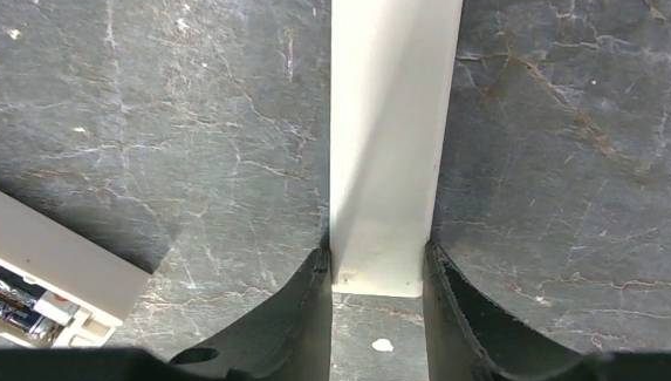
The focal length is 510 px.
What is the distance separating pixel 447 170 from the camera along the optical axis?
134mm

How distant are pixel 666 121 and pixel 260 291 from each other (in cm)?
12.6

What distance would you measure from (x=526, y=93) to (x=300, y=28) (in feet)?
0.185

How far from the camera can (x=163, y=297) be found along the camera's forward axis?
170 millimetres

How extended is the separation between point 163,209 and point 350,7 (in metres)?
0.080

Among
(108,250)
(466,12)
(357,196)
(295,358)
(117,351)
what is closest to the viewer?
(117,351)

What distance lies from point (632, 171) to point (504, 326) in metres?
0.073

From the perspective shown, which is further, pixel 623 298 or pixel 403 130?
pixel 623 298

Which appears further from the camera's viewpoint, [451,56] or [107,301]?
[107,301]

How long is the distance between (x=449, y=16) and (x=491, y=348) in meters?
0.073

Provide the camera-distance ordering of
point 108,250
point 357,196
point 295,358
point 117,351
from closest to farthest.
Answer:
point 117,351, point 295,358, point 357,196, point 108,250

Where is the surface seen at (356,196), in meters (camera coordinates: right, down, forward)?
(0.006, 0.002, 0.137)

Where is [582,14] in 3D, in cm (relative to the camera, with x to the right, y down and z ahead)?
(5.6, -4.0, 11.0)

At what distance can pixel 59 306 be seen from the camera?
0.144 meters

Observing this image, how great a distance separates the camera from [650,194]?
0.131 metres

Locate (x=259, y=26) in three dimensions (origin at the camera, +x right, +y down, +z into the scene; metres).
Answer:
(-0.017, -0.038, 0.120)

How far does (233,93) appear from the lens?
0.129 metres

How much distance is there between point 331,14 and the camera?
11.6 cm

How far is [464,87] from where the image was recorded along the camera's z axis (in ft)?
0.400

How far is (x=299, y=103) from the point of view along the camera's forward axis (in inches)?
5.08

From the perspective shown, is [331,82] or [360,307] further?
[360,307]

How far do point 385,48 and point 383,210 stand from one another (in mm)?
45

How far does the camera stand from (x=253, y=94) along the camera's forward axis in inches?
5.08
